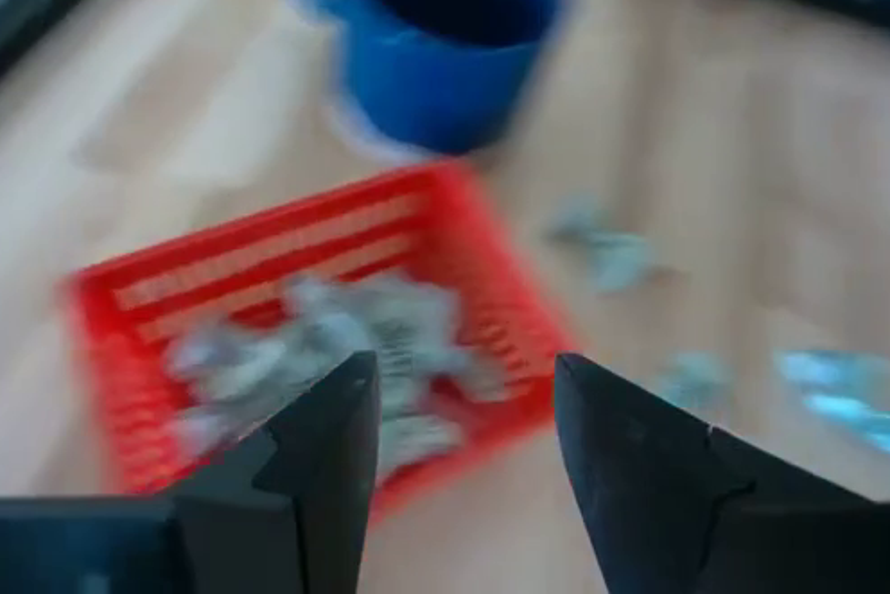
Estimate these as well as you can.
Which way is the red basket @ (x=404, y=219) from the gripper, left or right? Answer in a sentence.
From the hand's current position, the red basket is to the left.

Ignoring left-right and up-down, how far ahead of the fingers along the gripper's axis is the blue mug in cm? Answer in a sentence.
To be level with the blue mug, the gripper must still advance 24.7 cm.

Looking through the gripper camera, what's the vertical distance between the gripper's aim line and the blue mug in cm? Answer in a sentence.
The gripper-frame vertical offset from the gripper line to the blue mug comes out to 8.4 cm up.

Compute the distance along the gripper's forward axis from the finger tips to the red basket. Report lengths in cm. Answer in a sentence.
For the fingertips to be even with the red basket, the arm must advance 15.1 cm.

